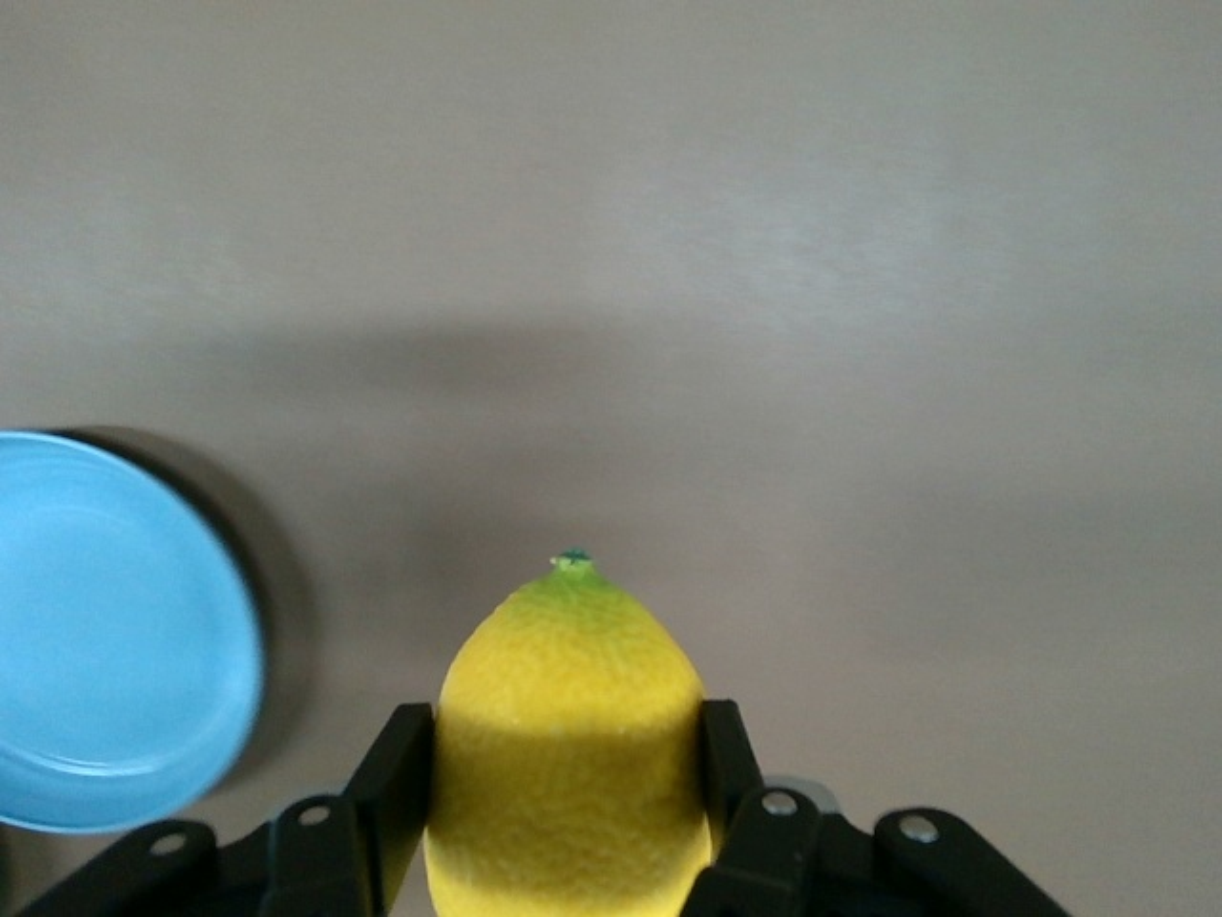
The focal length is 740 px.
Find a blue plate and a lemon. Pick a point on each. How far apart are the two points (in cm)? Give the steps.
Blue plate: pixel (115, 631), depth ≈ 34.4 cm
Lemon: pixel (568, 736), depth ≈ 12.5 cm
Gap in the image plane ≈ 22.9 cm
Depth gap = 34.4 - 12.5 = 21.9 cm
Total distance = √(gap in the image plane² + depth gap²) = √(22.9² + 21.9²) = 31.7 cm
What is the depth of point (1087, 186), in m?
0.301
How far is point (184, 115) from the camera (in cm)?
30.8
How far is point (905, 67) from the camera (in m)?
0.295
